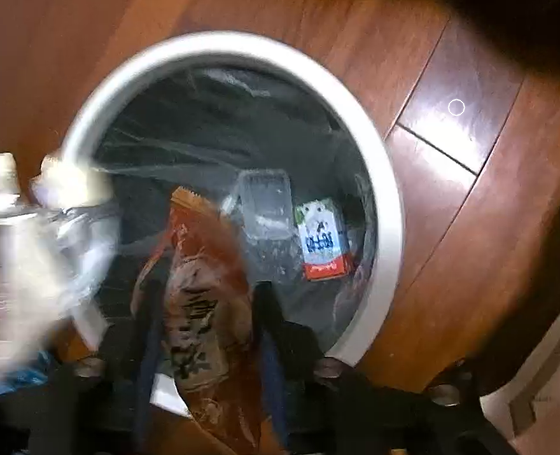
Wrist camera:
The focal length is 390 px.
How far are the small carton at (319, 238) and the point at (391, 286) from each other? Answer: Approx. 0.248 m.
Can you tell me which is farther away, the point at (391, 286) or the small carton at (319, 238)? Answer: The small carton at (319, 238).
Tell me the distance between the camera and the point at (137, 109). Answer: Approx. 0.276 m.
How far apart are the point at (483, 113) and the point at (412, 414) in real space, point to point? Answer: Approx. 0.456 m.
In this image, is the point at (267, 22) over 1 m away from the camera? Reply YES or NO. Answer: NO.
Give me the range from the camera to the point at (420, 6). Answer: Approx. 0.442 m.
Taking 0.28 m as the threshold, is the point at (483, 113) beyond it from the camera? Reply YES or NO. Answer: YES.
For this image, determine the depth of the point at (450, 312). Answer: Approx. 0.451 m.
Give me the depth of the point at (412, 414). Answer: Approx. 0.075 m.
